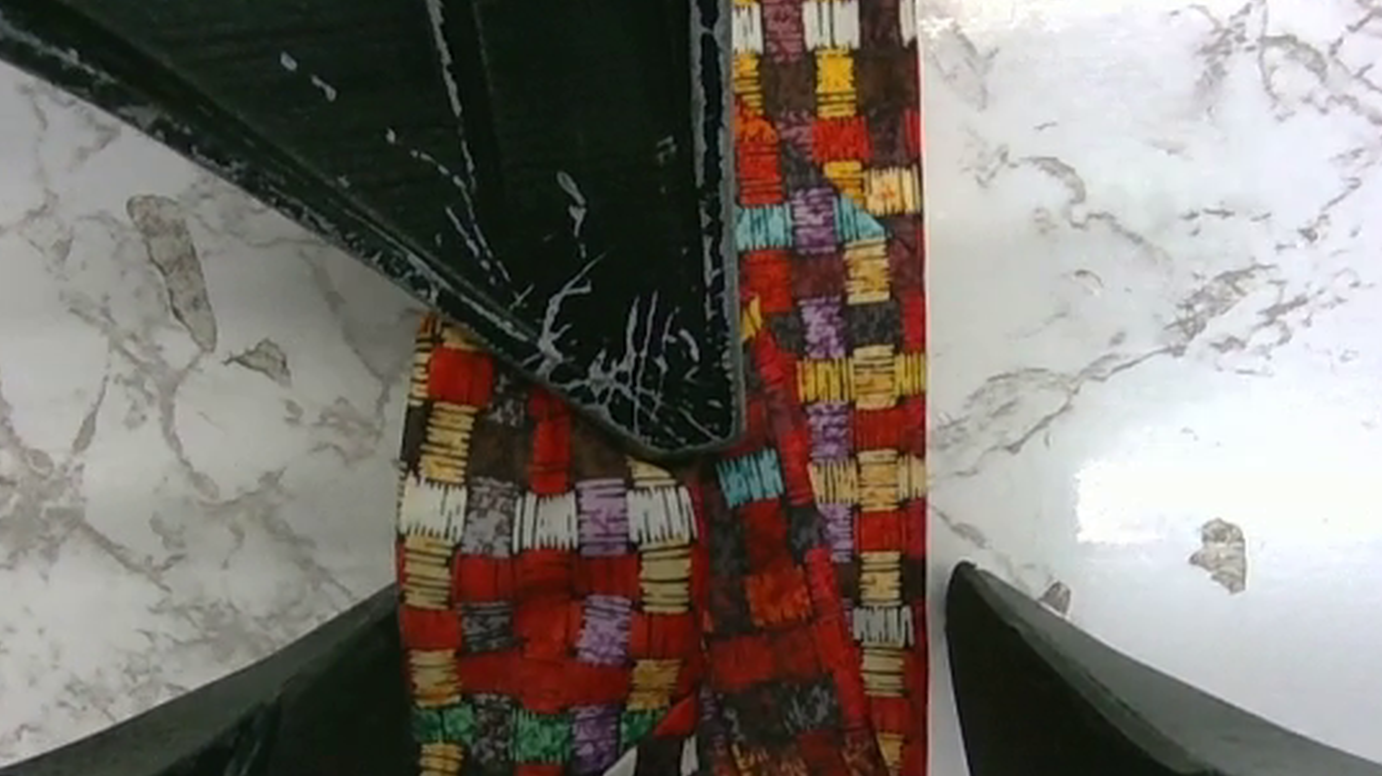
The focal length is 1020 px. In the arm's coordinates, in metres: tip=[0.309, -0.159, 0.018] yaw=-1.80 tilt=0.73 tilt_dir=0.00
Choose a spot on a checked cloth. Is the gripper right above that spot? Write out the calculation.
Checked cloth: at (669, 661)
Going straight down, the gripper lands at: (692, 597)
Error right in the picture ≈ 0.004 m
Error up in the picture ≈ 0.002 m
Picture right, in the arm's axes = (cos(yaw), sin(yaw)) = (cos(-1.80), sin(-1.80)) = (-0.227, -0.974)
Picture up, in the arm's axes = (-sin(yaw), cos(yaw)) = (0.974, -0.227)
Move = error right × picture right + error up × picture up = 0.004 × (-0.227, -0.974) + 0.002 × (0.974, -0.227) = (0.001, -0.004) m
Target = tip + move = (0.309, -0.159) + (0.001, -0.004) = (0.310, -0.163) m
Length of the move = √(0.001² + (-0.004)²) = 0.004 m
Lined up (within 0.02 m)? 0.004 < 0.02, so yes
